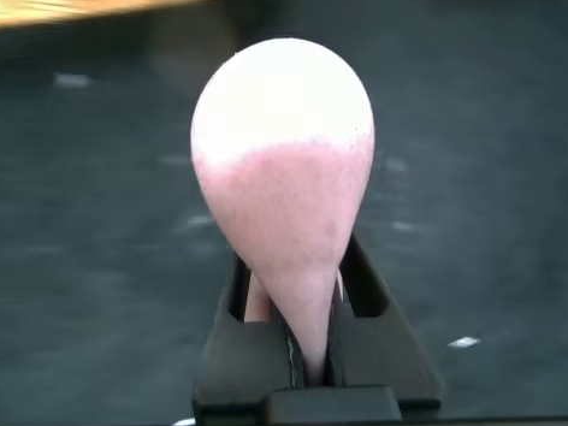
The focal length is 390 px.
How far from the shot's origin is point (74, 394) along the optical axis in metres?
0.20

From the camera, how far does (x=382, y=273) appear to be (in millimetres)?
265

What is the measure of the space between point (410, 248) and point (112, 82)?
0.21m

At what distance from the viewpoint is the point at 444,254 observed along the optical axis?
0.933ft

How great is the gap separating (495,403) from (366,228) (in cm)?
21.7

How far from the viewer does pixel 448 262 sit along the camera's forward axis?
0.29m

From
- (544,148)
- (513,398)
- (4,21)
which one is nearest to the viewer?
(4,21)

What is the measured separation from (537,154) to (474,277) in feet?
0.34

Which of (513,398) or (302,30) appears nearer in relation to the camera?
(302,30)

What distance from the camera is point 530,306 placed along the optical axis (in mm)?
335

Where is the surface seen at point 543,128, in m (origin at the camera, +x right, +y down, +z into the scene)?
(0.191, -0.063, 0.299)

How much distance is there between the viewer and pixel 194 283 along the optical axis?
212 mm

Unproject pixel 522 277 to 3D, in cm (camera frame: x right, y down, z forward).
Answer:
(19.1, 5.2, 32.4)

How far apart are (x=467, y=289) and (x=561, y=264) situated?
10.4 centimetres

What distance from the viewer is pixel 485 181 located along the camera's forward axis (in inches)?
11.27

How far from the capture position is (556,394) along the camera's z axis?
0.38 metres

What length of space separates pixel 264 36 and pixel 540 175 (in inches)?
9.45

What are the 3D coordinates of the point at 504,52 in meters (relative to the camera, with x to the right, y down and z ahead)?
(0.148, -0.108, 0.270)

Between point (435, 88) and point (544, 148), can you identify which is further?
point (544, 148)

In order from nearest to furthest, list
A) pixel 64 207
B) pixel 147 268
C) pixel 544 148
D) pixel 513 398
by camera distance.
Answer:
pixel 64 207
pixel 147 268
pixel 544 148
pixel 513 398

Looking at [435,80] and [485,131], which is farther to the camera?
[485,131]

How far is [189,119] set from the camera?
0.639ft

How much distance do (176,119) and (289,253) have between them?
0.14m
